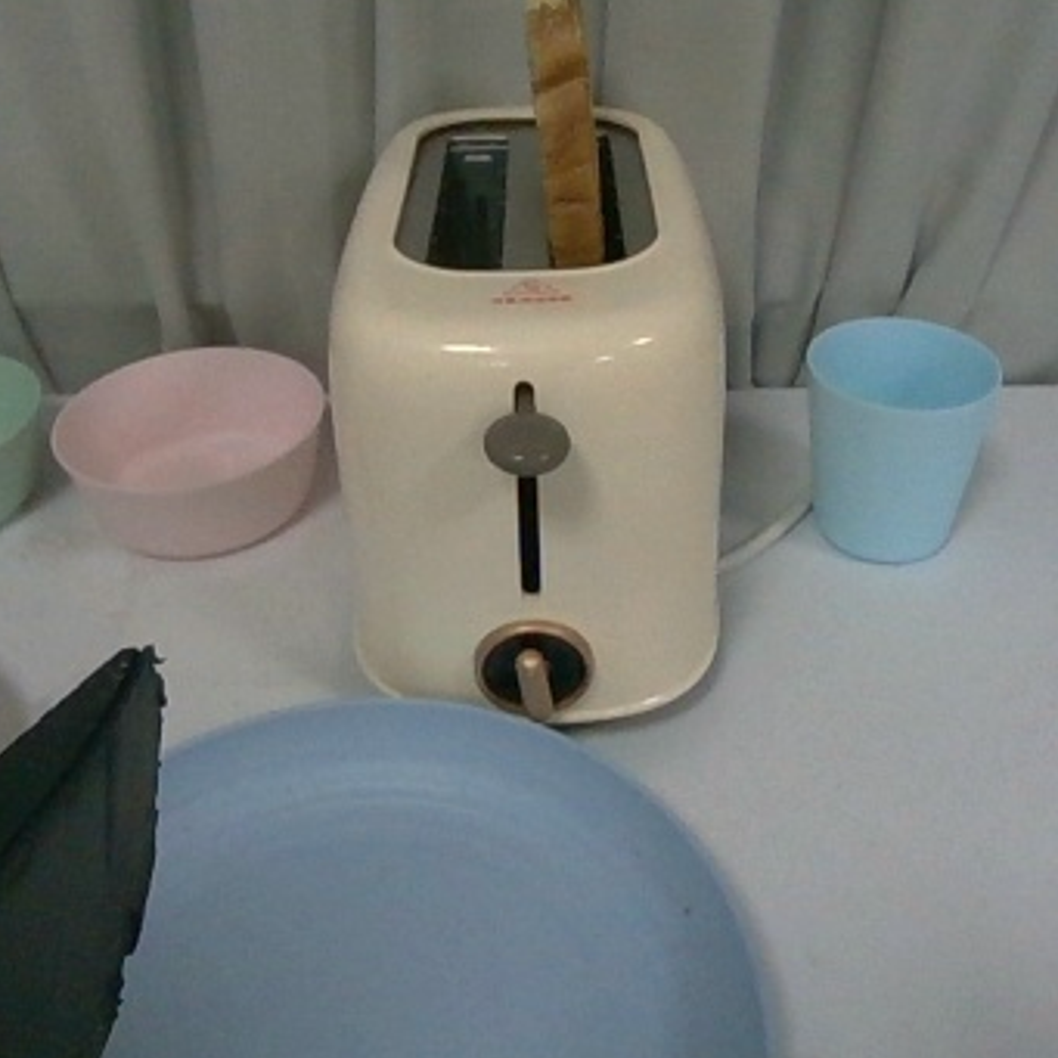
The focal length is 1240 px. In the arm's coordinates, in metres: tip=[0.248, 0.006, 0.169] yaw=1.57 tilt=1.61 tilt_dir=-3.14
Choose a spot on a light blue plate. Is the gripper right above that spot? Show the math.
Light blue plate: pixel (439, 926)
Spot straight below the gripper: below the picture
Error right in the picture ≈ -0.039 m
Error up in the picture ≈ 0.168 m
Picture right, in the arm's axes = (cos(yaw), sin(yaw)) = (cos(1.57), sin(1.57)) = (0.001, 1.000)
Picture up, in the arm's axes = (-sin(yaw), cos(yaw)) = (-1.000, 0.001)
Move = error right × picture right + error up × picture up = -0.039 × (0.001, 1.000) + 0.168 × (-1.000, 0.001) = (-0.168, -0.039) m
Goal = tip + move = (0.248, 0.006) + (-0.168, -0.039) = (0.080, -0.033) m
Length of the move = √((-0.168)² + (-0.039)²) = 0.172 m
Lined up (within 0.02 m)? 0.172 ≥ 0.02, so no
